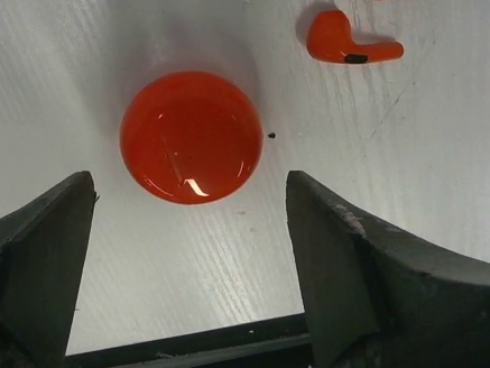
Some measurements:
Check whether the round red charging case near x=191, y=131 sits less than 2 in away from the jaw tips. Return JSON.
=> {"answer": true}
